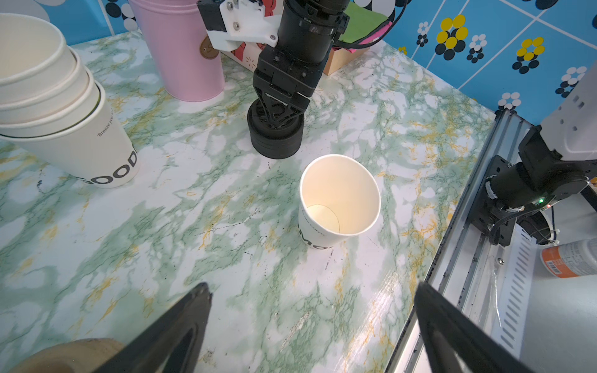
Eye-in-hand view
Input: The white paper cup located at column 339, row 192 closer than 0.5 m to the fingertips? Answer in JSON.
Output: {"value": true}
